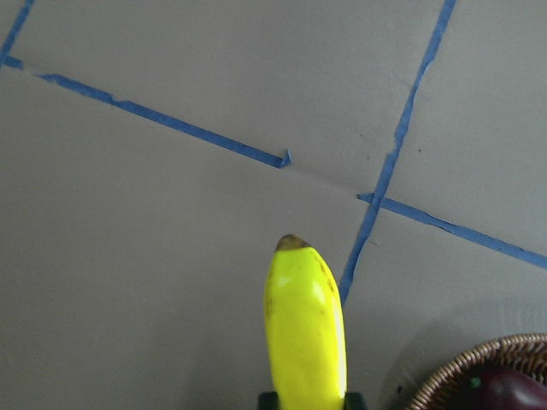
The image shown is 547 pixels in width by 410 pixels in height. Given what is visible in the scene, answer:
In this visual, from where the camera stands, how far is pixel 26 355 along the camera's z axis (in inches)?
13.91

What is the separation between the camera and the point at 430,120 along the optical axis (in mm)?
367

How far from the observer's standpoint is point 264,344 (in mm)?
347

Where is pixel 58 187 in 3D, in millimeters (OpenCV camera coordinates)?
(-205, -15, 374)

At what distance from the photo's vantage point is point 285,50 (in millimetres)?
384

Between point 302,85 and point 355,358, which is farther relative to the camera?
point 302,85

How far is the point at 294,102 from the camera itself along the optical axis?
376mm

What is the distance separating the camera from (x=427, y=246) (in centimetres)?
35.1

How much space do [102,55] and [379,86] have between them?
0.272 m

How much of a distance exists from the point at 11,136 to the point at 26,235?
0.099 metres

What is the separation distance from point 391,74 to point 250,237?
0.665ft

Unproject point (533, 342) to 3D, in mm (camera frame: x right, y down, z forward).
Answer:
(195, 105, 296)

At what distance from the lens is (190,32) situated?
1.284ft

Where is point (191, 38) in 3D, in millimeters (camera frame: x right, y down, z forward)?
(-82, -163, 390)

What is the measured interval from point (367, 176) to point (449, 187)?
0.245 ft

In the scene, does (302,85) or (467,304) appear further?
(302,85)

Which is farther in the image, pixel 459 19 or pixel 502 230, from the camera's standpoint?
pixel 459 19

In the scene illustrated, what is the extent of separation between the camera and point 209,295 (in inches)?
13.94

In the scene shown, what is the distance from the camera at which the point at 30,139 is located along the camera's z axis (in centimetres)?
38.2

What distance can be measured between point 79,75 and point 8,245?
0.580 ft

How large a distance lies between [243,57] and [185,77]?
0.196 feet
